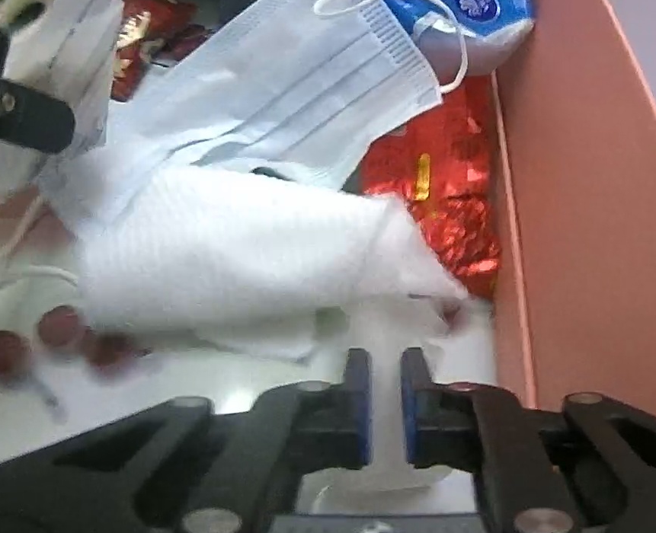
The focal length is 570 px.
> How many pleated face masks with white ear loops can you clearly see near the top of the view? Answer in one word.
One
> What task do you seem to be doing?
Picking items from clutter
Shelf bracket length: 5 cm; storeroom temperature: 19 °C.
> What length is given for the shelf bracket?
The shelf bracket's length is given as 5 cm.
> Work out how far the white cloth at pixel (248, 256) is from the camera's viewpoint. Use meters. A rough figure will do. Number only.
0.19
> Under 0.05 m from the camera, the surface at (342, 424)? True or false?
false
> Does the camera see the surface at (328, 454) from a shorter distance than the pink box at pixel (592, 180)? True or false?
true
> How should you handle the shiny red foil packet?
Grip it gently by an edge so the thin wrapper doesn't tear and the contents aren't crushed.
